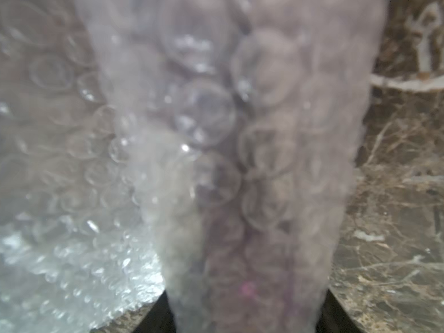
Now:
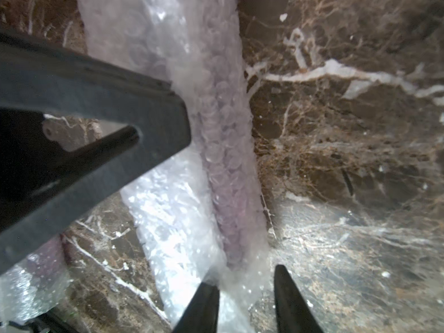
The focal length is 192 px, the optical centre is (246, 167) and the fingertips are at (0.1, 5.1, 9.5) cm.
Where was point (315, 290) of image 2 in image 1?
[364, 321]
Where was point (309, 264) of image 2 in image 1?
[364, 300]
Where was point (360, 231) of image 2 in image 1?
[433, 267]
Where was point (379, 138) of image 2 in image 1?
out of view
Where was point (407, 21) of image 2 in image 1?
out of view
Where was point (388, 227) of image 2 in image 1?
out of view
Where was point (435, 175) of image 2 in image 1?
out of view
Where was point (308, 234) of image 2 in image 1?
[372, 273]
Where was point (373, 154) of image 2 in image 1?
out of view
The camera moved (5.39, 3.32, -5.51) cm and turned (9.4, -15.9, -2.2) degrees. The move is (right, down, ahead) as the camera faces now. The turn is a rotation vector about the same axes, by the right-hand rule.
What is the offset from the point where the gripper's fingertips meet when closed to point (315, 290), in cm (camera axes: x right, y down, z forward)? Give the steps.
Same point in image 1: (364, 321)
Lens distortion: small
Without the rotation = (364, 321) rotated by (-9.4, 15.9, 2.2) degrees = (484, 451)
Disparity in x = 484 - 315 = 169 px
Pixels from centre = 484 - 246 = 238 px
Depth = (focal length × move right - pixels from centre × move ahead) / disparity = (192 × 5.39 - 238 × (-5.51)) / 169 = (1034.88 - (-1311.38)) / 169 = 2346.26 / 169 = 13.9 cm
Right of the camera ≈ 5.0 cm
Down from the camera ≈ 8.4 cm
Offset = (right, down, depth) - fingertips = (5.0, 8.4, 13.9) - (0.1, 5.1, 9.5) = (4.9, 3.3, 4.4) cm
Between the fingers? no
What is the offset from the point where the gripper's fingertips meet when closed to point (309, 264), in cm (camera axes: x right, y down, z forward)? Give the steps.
Same point in image 1: (364, 300)
Lens distortion: small
Without the rotation = (364, 300) rotated by (-9.4, 15.9, 2.2) degrees = (480, 413)
Disparity in x = 480 - 309 = 171 px
Pixels from centre = 480 - 246 = 234 px
Depth = (focal length × move right - pixels from centre × move ahead) / disparity = (192 × 5.39 - 234 × (-5.51)) / 171 = (1034.88 - (-1289.34)) / 171 = 2324.22 / 171 = 13.6 cm
Right of the camera ≈ 4.5 cm
Down from the camera ≈ 6.4 cm
Offset = (right, down, depth) - fingertips = (4.5, 6.4, 13.6) - (0.1, 5.1, 9.5) = (4.4, 1.3, 4.1) cm
Between the fingers? no
